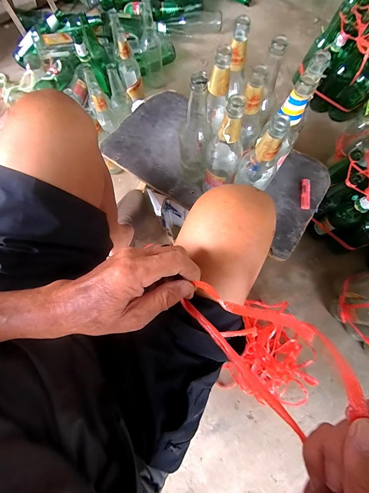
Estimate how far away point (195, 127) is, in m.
0.436
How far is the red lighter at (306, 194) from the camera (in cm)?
60.7
